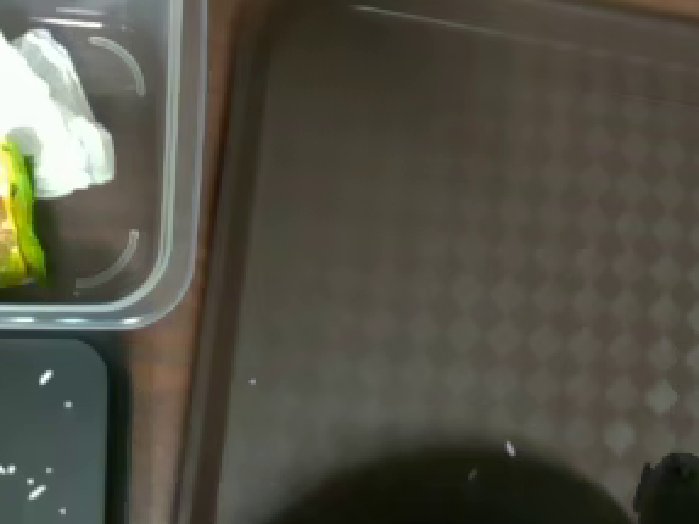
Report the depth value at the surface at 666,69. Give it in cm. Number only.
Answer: 36.4
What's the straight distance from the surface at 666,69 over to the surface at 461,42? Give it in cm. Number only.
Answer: 9.6
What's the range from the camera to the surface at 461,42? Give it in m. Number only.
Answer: 0.343
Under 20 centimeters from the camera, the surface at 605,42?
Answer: no
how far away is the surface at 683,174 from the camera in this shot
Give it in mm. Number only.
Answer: 361
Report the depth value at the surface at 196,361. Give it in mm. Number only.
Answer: 304
